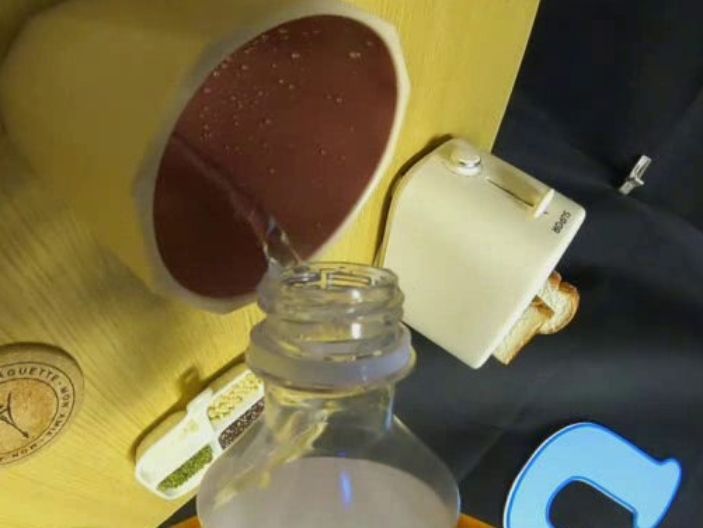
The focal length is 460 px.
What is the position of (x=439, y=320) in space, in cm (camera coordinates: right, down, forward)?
(9.3, 6.6, 47.0)

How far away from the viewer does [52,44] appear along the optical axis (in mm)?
75

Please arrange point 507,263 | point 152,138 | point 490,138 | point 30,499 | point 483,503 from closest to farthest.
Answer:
point 152,138 < point 30,499 < point 507,263 < point 483,503 < point 490,138

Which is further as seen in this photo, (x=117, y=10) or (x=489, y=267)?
(x=489, y=267)

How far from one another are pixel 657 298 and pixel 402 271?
27.00 inches

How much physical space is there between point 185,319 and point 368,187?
0.599 feet

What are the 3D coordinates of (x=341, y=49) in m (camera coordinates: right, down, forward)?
(-0.002, -0.057, 0.095)

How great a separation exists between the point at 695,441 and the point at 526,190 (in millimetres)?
676

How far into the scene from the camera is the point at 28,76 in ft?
0.261

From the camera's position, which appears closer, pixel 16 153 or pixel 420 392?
pixel 16 153

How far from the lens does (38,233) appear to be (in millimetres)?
144

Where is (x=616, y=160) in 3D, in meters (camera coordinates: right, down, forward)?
(0.639, -0.306, 0.961)

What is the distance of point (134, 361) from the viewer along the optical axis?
0.234 m

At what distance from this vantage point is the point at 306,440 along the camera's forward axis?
8.7cm

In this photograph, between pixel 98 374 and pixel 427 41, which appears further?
pixel 427 41

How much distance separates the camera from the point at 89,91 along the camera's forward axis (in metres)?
0.065

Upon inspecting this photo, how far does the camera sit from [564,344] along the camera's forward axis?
2.370 ft

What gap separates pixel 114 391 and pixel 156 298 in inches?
2.75

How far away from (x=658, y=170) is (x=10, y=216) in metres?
1.172

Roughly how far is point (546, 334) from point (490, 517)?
14.32 inches

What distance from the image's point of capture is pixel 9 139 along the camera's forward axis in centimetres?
11.5

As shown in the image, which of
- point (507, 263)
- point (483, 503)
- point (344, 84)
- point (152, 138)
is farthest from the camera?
point (483, 503)

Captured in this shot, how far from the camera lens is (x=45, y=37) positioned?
3.06 inches
